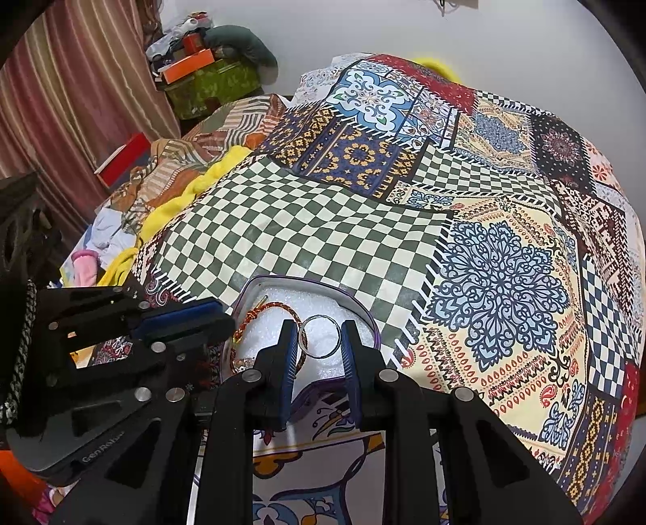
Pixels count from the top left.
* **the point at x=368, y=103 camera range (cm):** 32.4
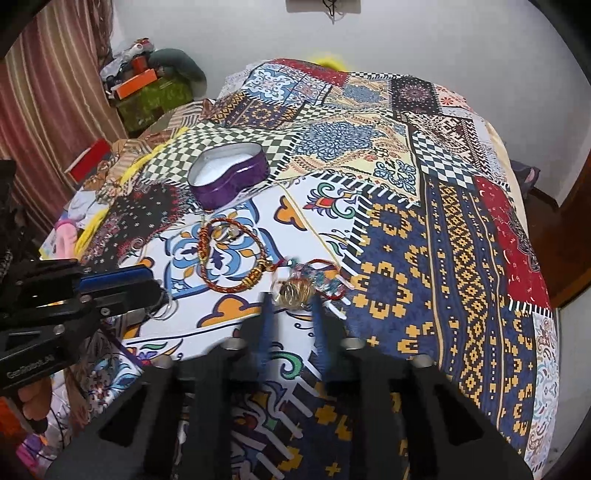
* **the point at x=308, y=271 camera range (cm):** 14.4
